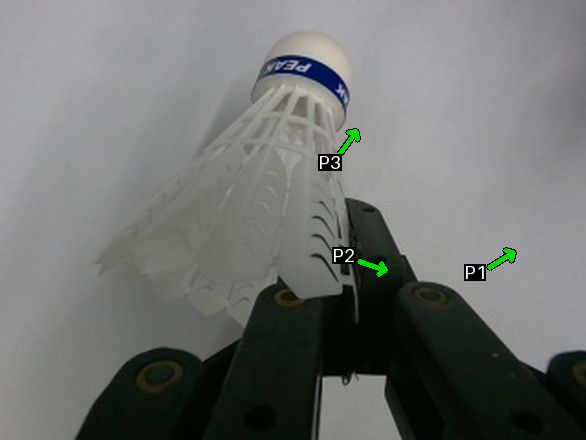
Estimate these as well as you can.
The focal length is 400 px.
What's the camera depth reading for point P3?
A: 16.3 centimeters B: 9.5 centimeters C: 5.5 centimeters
A
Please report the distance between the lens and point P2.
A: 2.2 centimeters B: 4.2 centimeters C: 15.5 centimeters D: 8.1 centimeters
D
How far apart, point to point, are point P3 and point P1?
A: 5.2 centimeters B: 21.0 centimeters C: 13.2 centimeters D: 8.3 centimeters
D
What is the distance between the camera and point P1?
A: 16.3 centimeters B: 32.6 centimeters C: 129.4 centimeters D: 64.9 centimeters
A
